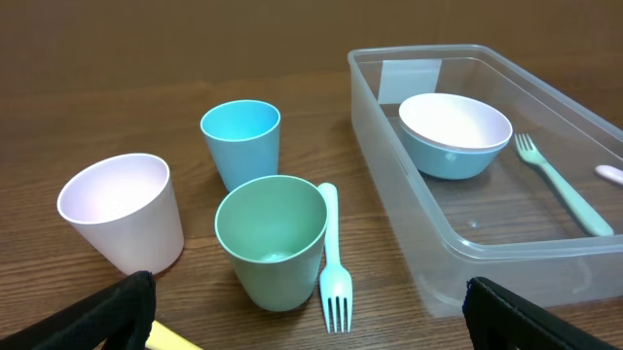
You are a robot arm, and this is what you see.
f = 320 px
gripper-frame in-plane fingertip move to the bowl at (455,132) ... Right 0.17 metres; down 0.05 metres.
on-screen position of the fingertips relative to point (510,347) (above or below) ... Above.
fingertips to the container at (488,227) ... 0.27 metres.
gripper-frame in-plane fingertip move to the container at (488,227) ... Right 0.17 metres; down 0.11 metres.
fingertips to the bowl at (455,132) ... 0.35 metres.
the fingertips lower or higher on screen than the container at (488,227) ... Lower.
